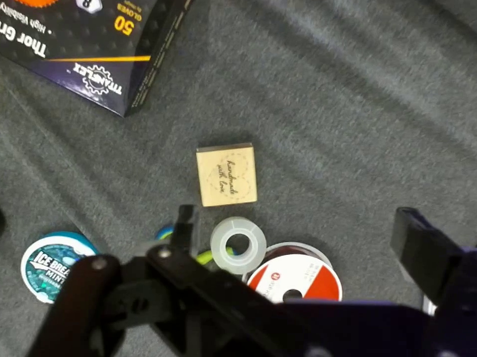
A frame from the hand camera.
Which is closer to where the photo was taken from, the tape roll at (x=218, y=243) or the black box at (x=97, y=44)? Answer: the black box
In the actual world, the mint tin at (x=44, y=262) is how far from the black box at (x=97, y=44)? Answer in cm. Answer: 21.6 cm
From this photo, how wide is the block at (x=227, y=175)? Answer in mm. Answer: 51 mm
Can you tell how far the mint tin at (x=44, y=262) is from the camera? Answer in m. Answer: 0.349 m
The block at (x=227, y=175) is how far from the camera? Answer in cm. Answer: 31.8 cm
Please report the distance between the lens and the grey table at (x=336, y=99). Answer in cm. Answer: 32.7 cm
